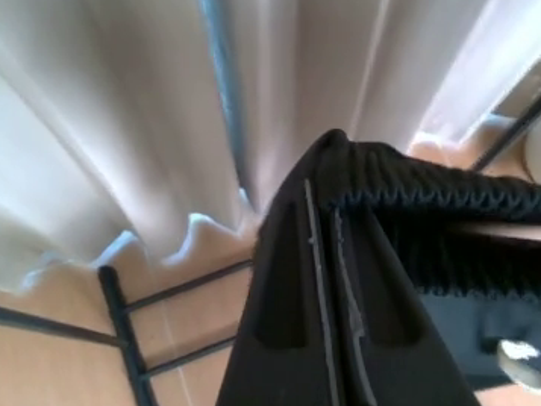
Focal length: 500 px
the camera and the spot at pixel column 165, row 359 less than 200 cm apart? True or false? true
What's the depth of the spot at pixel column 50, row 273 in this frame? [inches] 49.8 in
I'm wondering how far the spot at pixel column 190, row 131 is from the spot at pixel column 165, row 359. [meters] 0.647 m
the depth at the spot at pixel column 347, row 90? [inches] 33.0 in
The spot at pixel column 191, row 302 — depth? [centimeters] 123.2 cm
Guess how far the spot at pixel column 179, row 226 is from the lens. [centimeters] 118.9 cm
